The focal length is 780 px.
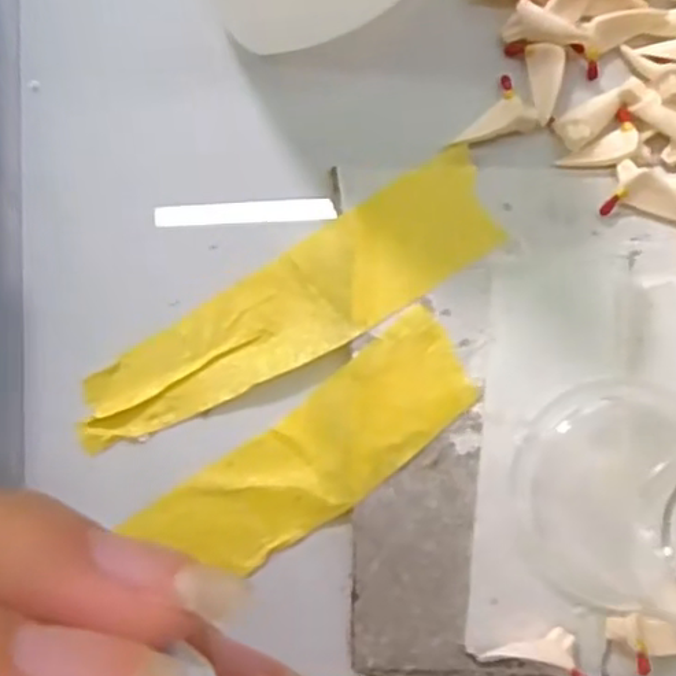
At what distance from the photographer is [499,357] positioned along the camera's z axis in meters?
0.140

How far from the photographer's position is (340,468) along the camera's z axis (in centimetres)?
14.0

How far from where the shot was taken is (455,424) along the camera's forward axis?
5.54 inches

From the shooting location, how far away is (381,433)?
0.140m

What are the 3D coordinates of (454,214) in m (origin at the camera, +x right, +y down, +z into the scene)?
(0.020, -0.022, 0.143)

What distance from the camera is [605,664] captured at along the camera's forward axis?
14.1cm

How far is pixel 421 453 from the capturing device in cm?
14.0

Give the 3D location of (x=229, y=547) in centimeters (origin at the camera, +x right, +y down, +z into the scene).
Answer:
(-2.0, 3.8, 14.2)

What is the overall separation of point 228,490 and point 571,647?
64 mm

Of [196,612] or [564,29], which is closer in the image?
[196,612]

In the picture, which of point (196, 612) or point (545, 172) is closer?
point (196, 612)

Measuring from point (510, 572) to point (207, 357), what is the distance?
6.4 cm

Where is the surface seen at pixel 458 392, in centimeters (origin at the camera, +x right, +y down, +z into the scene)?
(2.1, 1.0, 14.1)

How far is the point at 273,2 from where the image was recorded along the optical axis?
0.406ft

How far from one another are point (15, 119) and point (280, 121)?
50 millimetres

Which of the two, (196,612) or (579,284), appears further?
(579,284)

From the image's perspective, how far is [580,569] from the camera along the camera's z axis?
0.454 feet

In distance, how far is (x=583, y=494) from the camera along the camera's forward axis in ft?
0.455

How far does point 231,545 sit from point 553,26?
110 mm

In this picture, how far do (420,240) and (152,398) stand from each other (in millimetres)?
56

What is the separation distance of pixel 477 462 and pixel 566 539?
0.063 ft
